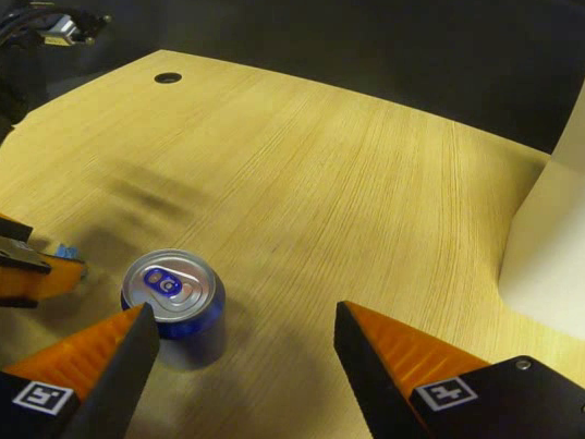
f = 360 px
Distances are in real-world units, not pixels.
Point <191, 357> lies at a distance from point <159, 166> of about 29 cm.
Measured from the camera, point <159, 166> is 42 cm away.
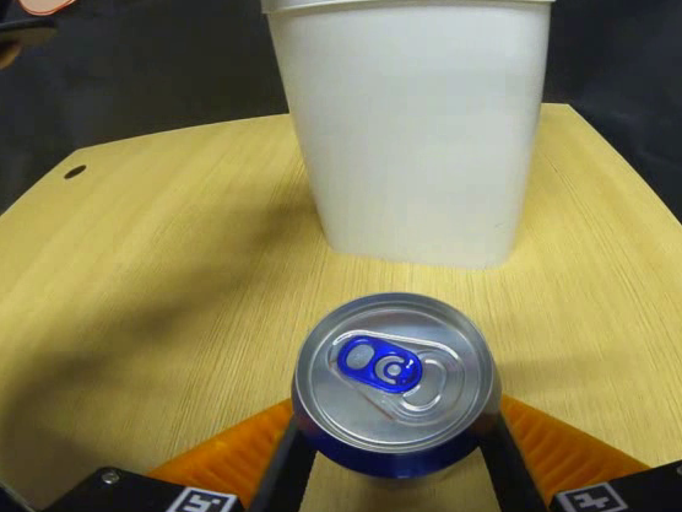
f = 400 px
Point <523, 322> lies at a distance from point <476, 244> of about 8 cm.
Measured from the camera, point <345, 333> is 11 cm away.
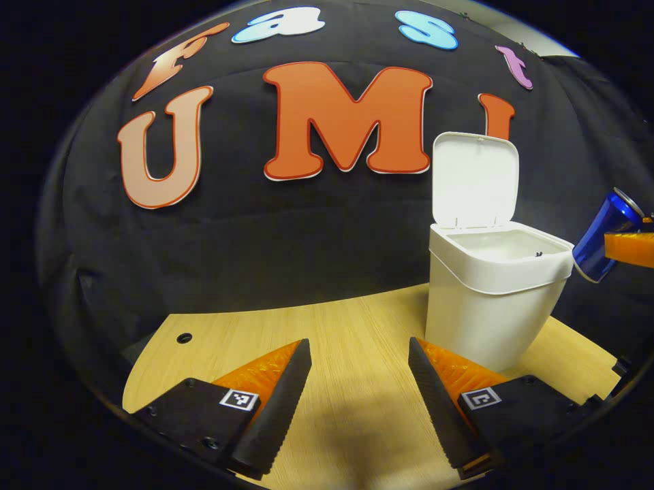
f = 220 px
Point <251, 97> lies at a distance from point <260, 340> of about 61 cm.
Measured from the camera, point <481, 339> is 22 cm away.
